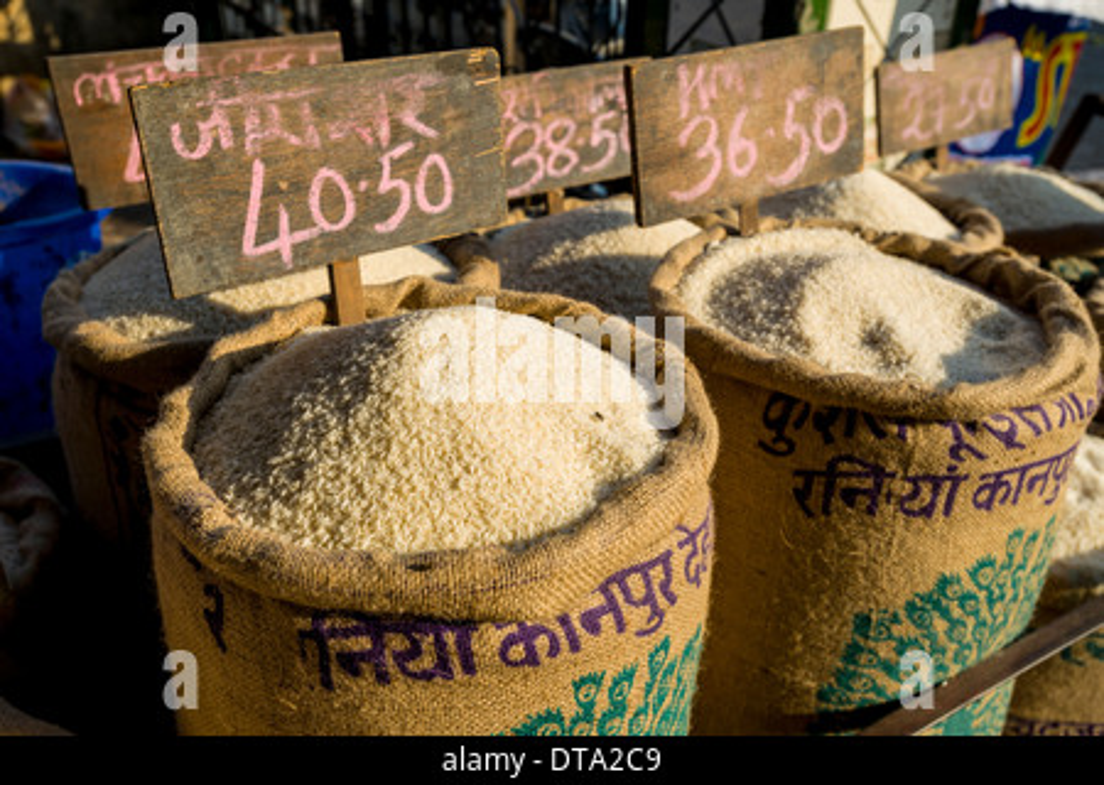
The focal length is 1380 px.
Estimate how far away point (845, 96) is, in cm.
179.3
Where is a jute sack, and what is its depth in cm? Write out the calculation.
Position in the image: (433, 604)
Endpoints: (158, 575), (707, 604)
Apparent size = sqrt((707 - 158)**2 + (604 - 575)**2) = 550 px
Actual size ~ 43.4 cm
Depth = focal length * actual size / apparent size = 1380 * 43.4 / 550 = 108.9 cm
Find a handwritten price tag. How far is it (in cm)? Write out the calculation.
Position in the image: (317, 163)
Endpoints: (150, 192), (499, 133)
Apparent size = sqrt((499 - 150)**2 + (192 - 133)**2) = 354 px
Actual size ~ 34.2 cm
Depth = focal length * actual size / apparent size = 1380 * 34.2 / 354 = 133.3 cm
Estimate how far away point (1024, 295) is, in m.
1.620
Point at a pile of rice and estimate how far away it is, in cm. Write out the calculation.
Position in the image: (420, 440)
Endpoints: (195, 445), (656, 425)
Apparent size = sqrt((656 - 195)**2 + (445 - 425)**2) = 461 px
Actual size ~ 38.5 cm
Depth = focal length * actual size / apparent size = 1380 * 38.5 / 461 = 115.2 cm
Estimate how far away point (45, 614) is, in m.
1.587
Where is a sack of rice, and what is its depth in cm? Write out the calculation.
Position in the image: (433, 526)
Endpoints: (153, 521), (707, 526)
Apparent size = sqrt((707 - 153)**2 + (526 - 521)**2) = 554 px
Actual size ~ 45.1 cm
Depth = focal length * actual size / apparent size = 1380 * 45.1 / 554 = 112.3 cm
